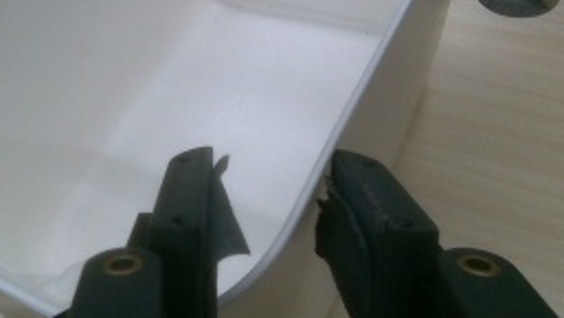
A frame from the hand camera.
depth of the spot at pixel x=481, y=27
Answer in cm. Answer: In camera coordinates, the spot at pixel x=481, y=27 has a depth of 31.5 cm.
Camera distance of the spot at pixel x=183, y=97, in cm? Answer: The depth of the spot at pixel x=183, y=97 is 29.9 cm.
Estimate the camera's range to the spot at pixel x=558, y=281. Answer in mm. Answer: From the viewpoint of this photo, the spot at pixel x=558, y=281 is 230 mm away.
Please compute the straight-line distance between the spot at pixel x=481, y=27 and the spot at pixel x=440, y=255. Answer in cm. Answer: Straight-line distance, the spot at pixel x=481, y=27 to the spot at pixel x=440, y=255: 27.8 cm.
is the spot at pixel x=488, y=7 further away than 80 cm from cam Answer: no
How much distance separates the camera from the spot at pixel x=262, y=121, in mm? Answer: Measured from the camera, the spot at pixel x=262, y=121 is 286 mm away.
